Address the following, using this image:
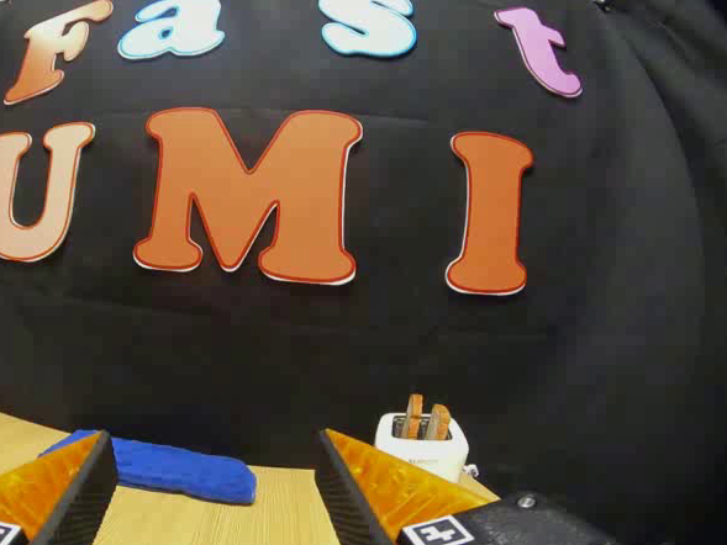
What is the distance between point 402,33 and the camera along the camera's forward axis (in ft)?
2.251

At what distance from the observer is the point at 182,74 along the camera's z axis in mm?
633

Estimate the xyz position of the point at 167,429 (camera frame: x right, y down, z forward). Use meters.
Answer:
(-0.330, 0.333, 0.601)

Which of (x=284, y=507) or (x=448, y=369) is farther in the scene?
(x=448, y=369)

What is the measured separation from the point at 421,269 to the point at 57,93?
86.6 cm

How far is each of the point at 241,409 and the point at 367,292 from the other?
0.310 metres

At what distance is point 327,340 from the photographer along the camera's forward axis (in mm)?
637

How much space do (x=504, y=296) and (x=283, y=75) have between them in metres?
0.589

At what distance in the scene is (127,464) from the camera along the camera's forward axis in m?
0.492

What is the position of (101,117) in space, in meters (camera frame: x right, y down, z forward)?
(-0.493, -0.364, 0.605)

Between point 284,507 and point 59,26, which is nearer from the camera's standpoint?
point 284,507

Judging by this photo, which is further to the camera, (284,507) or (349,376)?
(349,376)

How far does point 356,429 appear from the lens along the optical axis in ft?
2.128

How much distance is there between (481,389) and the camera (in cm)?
65.2

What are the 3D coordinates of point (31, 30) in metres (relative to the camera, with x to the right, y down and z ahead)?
(-0.795, -0.778, 0.585)

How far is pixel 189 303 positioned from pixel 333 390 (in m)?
0.297

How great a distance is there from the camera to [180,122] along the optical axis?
623mm

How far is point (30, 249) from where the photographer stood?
56.6cm

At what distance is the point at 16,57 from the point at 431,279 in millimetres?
1146

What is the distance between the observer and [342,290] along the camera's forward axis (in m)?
0.638

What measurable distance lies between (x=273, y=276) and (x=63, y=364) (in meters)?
0.451
